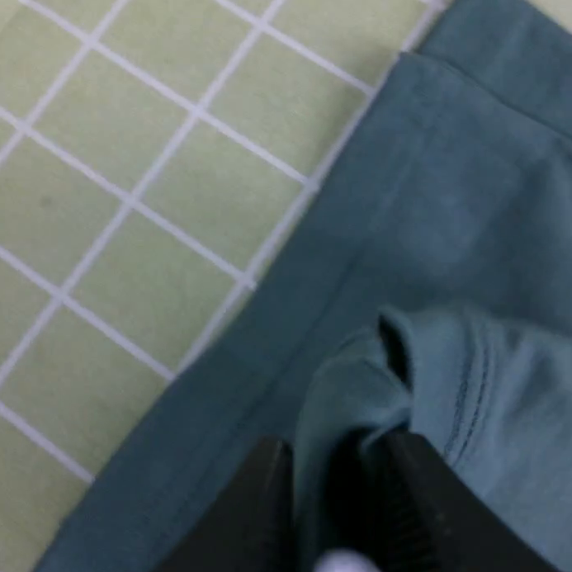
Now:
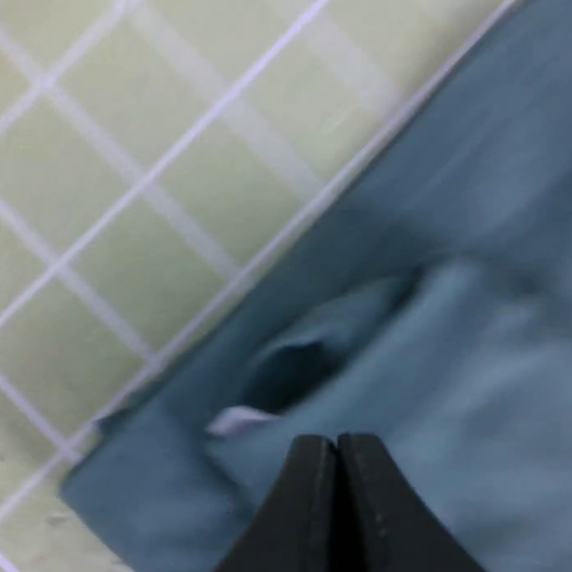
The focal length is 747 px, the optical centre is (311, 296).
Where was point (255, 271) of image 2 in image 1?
[187, 358]
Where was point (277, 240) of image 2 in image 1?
[206, 320]
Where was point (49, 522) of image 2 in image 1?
out of view
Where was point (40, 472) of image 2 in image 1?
out of view
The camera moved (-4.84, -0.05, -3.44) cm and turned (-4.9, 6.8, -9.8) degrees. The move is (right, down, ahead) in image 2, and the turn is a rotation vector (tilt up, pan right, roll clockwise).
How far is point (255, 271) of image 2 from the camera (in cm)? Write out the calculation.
Same point in image 1: (187, 358)
Lens distortion: small
With the camera's turn undone = (187, 358) rotated by (4.9, -6.8, 9.8) degrees = (91, 265)
Parallax in x = 91 - 255 = -164 px
Pixels from centre = 91 - 311 = -220 px
Depth = (focal length * move right - pixels from centre * move ahead) / parallax = (747 * (-4.84) - (-220) * (-3.44)) / (-164) = (-3615.48 - 756.8) / (-164) = -4372.28 / (-164) = 26.7 cm
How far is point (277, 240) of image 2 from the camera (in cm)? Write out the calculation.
Same point in image 1: (206, 320)
Lens distortion: small
With the camera's turn undone = (206, 320) rotated by (4.9, -6.8, 9.8) degrees = (117, 230)
Parallax in x = 117 - 277 = -160 px
Pixels from centre = 117 - 311 = -194 px
Depth = (focal length * move right - pixels from centre * move ahead) / parallax = (747 * (-4.84) - (-194) * (-3.44)) / (-160) = (-3615.48 - 667.36) / (-160) = -4282.84 / (-160) = 26.8 cm
